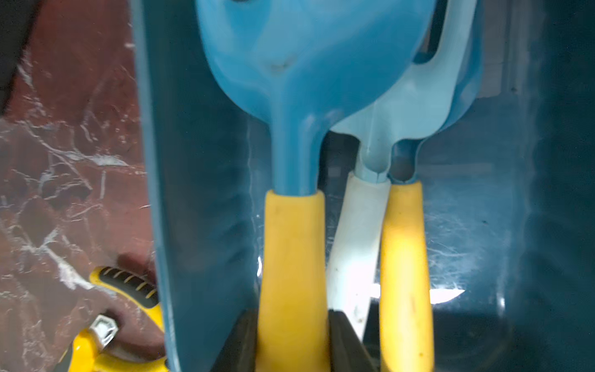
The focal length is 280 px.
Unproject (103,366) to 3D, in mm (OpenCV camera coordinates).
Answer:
(-154, 132, 229)

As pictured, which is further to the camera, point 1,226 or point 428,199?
point 1,226

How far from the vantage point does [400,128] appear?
0.372 feet

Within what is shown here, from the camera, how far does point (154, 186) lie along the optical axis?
0.11 m

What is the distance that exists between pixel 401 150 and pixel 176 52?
0.10 meters

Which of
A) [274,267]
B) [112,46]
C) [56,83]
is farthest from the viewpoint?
[56,83]

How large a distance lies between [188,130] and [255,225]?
0.236 ft

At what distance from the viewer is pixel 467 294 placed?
149 mm

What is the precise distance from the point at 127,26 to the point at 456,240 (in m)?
0.23

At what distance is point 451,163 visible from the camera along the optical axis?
13.8 cm

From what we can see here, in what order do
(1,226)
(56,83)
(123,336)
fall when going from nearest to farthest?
(56,83) → (123,336) → (1,226)

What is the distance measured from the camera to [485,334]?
15.1 centimetres

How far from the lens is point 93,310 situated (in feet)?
0.81

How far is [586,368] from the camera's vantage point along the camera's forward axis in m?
0.11

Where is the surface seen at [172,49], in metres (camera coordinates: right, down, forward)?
(-0.051, -0.052, 0.110)

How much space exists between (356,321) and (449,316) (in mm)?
55

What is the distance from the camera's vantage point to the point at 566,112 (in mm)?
110

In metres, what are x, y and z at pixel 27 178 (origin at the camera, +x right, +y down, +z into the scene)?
(-0.234, -0.006, 0.237)

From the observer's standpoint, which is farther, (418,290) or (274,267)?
(418,290)

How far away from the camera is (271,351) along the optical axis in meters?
0.07

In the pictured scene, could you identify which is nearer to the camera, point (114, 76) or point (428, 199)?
point (428, 199)

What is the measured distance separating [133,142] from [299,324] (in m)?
0.18
